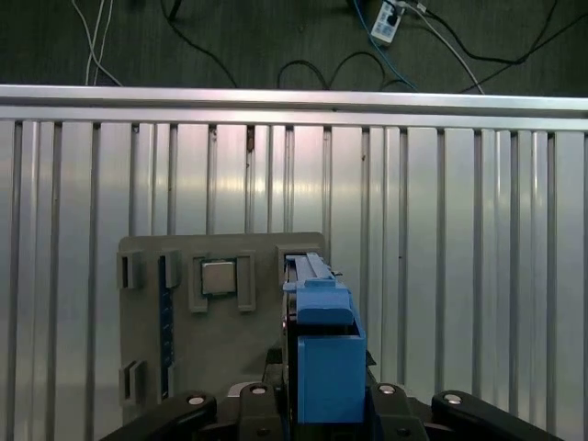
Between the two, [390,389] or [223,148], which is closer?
[390,389]

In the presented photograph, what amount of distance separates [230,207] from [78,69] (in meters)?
1.183

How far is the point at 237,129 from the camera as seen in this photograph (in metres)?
0.379

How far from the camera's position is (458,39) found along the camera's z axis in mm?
1246

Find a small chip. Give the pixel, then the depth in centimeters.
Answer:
(219,277), 35.6 centimeters

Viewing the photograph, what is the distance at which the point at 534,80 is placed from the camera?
4.110ft

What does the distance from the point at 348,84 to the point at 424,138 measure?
932 millimetres

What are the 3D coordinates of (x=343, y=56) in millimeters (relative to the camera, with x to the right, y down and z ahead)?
(174, -572, 1233)

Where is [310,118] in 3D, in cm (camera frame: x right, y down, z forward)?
(2.0, -11.0, 37.9)

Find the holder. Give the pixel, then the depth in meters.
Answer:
[220,367], 0.364 meters

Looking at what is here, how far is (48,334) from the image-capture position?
0.369 metres

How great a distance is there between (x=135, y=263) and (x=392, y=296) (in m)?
0.260

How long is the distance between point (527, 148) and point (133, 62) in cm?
123.8

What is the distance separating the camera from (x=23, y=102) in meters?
0.377

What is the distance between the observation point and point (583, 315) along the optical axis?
381 millimetres

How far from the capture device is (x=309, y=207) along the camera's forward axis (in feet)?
1.240

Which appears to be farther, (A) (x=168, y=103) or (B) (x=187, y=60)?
(B) (x=187, y=60)

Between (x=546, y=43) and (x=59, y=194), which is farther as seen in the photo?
(x=546, y=43)

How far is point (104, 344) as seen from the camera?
1.212 feet
